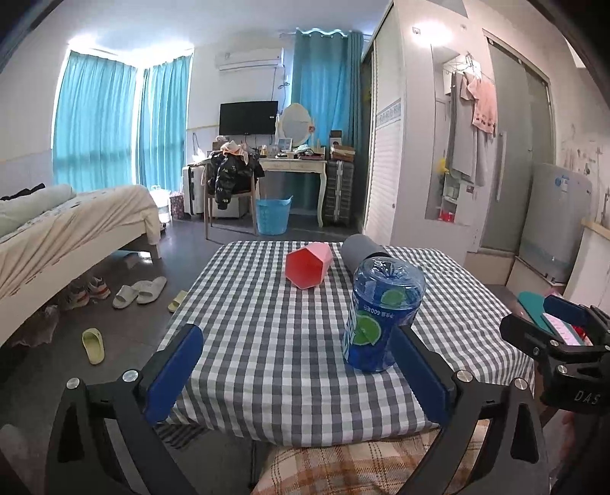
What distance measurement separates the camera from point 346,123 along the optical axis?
2.368 m

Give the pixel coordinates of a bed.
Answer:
(68, 229)

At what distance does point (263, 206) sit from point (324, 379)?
1.967 meters

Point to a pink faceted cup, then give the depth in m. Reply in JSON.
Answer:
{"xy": [307, 267], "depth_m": 0.364}

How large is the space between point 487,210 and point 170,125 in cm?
377.7

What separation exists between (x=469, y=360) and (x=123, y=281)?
1.738 meters

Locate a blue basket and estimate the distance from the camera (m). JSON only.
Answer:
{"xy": [272, 215], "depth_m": 2.095}

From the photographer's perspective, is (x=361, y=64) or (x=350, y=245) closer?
(x=350, y=245)

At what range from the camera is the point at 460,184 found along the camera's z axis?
1.149 metres

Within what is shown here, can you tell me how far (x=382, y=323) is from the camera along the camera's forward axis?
19.6cm

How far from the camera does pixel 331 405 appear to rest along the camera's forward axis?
0.191m

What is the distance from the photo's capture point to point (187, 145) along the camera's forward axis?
267.3 centimetres

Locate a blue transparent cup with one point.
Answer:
(381, 316)

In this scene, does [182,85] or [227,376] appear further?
[182,85]

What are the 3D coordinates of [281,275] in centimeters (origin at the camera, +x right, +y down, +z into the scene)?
(-2.6, 2.6, 41.5)

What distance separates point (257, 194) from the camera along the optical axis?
2.422 metres

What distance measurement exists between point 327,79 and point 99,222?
272.7cm

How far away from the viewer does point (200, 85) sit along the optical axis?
2.277 meters

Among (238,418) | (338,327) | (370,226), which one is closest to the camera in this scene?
(238,418)

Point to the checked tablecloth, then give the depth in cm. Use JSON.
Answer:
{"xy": [274, 335], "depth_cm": 27.5}

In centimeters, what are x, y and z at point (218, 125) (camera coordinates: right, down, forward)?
(-98.6, -172.7, 249.7)

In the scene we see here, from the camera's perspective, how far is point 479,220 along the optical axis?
1.240 metres

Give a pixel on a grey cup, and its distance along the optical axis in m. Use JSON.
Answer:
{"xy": [360, 249], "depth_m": 0.382}
